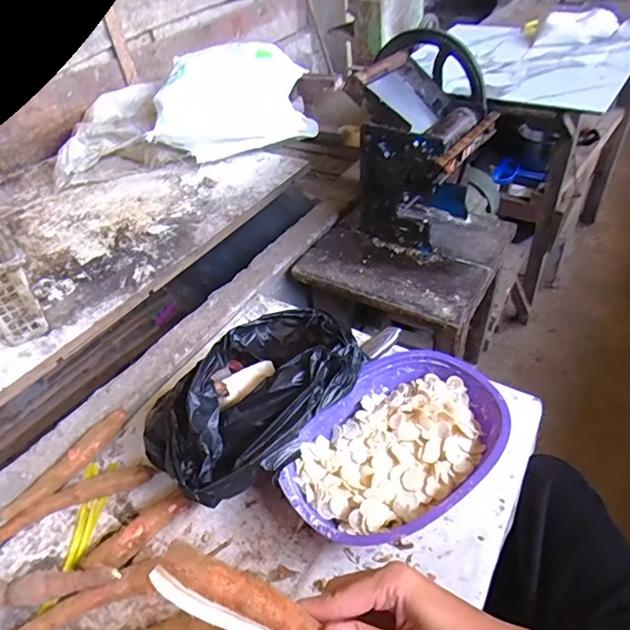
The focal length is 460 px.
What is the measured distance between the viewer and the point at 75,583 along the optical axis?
0.54m

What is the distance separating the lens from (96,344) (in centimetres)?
166.3

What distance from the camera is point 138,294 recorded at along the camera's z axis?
3.043ft

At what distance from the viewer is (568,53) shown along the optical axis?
102.4 cm

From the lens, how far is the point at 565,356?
1513 mm

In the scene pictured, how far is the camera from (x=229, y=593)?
0.29 m

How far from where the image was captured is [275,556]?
560 millimetres

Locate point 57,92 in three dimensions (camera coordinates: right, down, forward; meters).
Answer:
(-0.821, -0.709, 1.483)

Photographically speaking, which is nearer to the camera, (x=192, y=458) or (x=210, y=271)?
(x=192, y=458)

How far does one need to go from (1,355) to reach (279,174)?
2.548ft

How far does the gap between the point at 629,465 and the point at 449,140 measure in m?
0.99

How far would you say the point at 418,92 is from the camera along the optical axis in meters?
0.92

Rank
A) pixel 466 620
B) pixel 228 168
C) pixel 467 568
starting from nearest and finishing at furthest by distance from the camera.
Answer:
pixel 466 620 < pixel 467 568 < pixel 228 168

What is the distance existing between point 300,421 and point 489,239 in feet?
2.03

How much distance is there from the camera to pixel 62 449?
2.295ft

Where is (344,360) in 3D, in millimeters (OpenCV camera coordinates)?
(40, 62, 633)

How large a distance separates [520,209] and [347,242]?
63.7cm

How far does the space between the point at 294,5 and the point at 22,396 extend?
7.498 ft

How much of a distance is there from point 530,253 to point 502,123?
0.42 m

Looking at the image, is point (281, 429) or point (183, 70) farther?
point (183, 70)

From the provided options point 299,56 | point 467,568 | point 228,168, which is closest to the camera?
point 467,568

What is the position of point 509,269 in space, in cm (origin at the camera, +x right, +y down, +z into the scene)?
(55.6, -13.0, 133.1)

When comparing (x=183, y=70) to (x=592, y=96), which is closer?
(x=592, y=96)
